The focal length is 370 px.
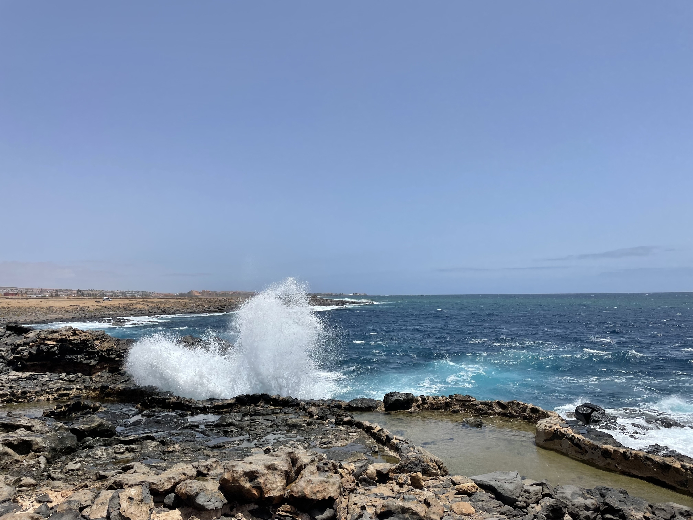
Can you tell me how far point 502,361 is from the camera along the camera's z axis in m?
25.3

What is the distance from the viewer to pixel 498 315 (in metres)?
66.9

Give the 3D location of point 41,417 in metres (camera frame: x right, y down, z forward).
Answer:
(-10.38, 5.36, 12.62)

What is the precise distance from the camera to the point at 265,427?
12.5 meters

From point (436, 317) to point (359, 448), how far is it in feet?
183

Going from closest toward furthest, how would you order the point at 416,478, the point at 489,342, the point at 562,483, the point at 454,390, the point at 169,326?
the point at 416,478 < the point at 562,483 < the point at 454,390 < the point at 489,342 < the point at 169,326

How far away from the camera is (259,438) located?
11.3 m

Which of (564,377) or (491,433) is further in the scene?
(564,377)

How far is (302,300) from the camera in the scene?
30500 mm

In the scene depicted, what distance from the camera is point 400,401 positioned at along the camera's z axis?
14.6m

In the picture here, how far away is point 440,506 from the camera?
6.14m

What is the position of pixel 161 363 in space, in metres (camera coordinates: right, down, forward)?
(-9.13, 5.11, 18.36)

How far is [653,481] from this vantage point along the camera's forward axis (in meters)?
9.12

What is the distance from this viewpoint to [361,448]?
10.6 metres

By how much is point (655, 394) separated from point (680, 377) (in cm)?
509

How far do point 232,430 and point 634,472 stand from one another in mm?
11262

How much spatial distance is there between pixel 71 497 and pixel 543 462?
422 inches

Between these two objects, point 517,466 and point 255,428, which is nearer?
point 517,466

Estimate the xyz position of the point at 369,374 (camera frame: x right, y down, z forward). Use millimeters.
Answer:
(1358, 6891, 22406)

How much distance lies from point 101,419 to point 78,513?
20.5 feet

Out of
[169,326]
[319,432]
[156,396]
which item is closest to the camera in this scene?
[319,432]

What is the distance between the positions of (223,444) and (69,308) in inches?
2703

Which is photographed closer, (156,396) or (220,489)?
(220,489)
